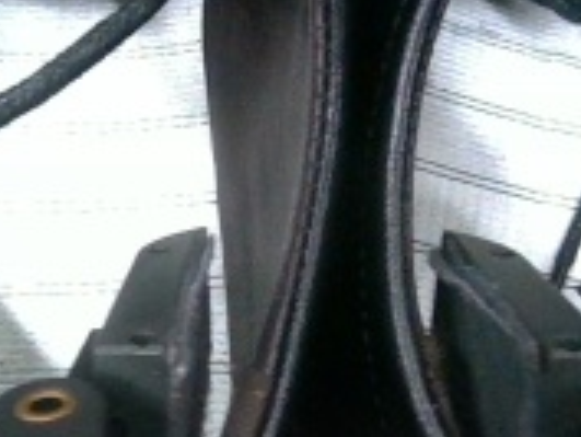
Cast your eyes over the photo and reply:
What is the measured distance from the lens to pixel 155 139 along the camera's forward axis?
0.547 feet

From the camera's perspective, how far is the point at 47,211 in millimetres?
162

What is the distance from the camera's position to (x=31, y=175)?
16.3 centimetres

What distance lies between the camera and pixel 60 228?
0.531ft

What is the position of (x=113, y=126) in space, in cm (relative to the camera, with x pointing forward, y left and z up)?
(16.7, 4.2, 2.1)

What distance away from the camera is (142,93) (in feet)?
0.55

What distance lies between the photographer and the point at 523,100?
181mm

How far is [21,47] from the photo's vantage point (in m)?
0.17

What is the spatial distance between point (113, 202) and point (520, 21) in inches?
4.32

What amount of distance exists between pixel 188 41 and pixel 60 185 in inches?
1.79

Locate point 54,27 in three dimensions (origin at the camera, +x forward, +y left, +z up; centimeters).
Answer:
(16.8, 5.6, 4.5)

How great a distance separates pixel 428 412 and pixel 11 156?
12.6 cm

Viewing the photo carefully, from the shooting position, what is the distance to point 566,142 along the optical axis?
18.0cm

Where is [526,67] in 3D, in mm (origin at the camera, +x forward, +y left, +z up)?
(182, -58, 37)

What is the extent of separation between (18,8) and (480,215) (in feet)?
0.40

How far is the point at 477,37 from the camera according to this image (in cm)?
18.1
